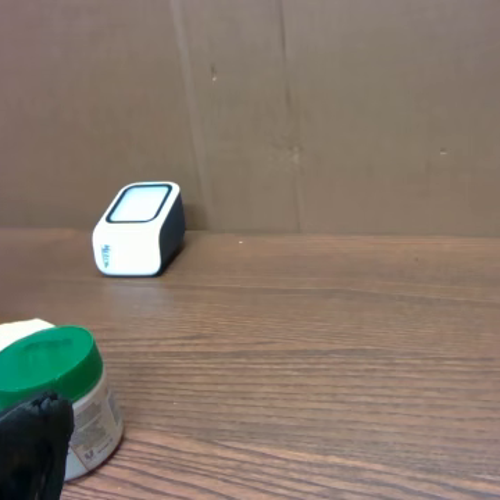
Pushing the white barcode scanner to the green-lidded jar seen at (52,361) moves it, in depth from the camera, closer
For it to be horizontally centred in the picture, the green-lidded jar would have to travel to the right.
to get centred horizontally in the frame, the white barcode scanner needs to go right.
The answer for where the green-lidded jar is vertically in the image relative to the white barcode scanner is down.
